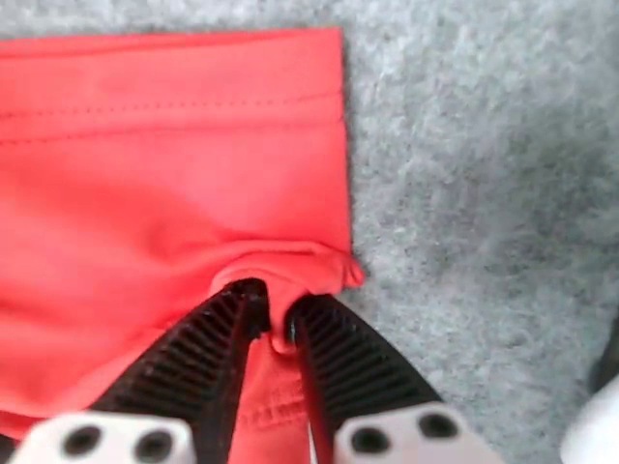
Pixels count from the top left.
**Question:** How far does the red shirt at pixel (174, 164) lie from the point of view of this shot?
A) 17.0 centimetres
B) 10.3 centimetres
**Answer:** B

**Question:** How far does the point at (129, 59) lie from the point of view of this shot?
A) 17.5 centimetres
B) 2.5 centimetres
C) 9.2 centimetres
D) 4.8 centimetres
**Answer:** C

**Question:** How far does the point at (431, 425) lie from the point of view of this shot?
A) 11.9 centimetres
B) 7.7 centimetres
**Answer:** B

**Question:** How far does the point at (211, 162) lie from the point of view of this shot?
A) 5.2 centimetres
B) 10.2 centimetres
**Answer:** B

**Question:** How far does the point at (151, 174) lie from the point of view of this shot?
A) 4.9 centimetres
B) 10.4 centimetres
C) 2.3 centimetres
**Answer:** B

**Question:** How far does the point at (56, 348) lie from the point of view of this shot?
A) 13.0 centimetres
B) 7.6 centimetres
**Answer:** A

